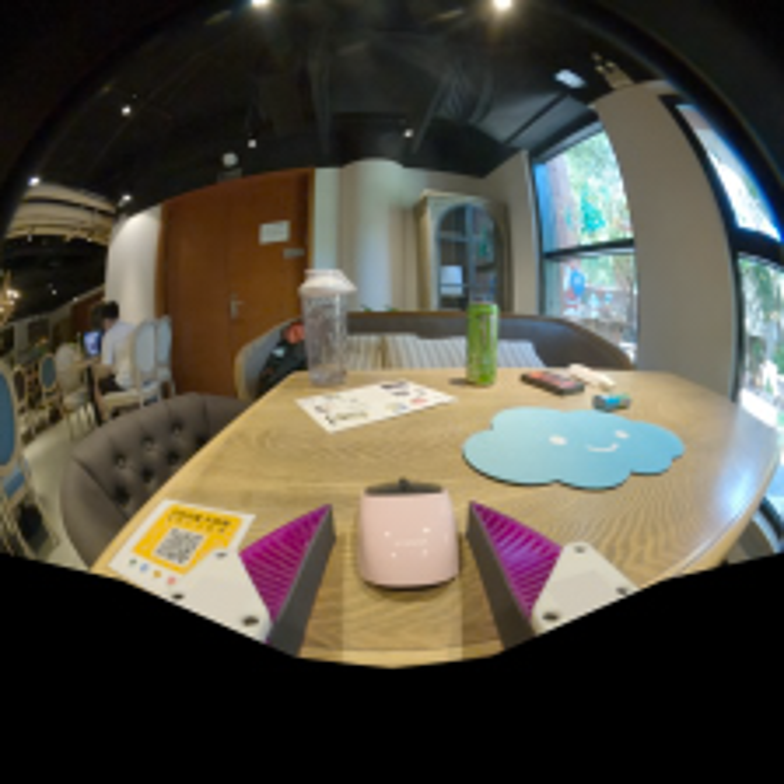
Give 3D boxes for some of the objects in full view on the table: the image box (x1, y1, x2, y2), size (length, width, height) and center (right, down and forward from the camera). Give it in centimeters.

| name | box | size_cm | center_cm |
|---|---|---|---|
| pink computer mouse | [357, 480, 458, 588] | [6.4, 5.7, 3.7] | [1.0, 8.6, 16.7] |

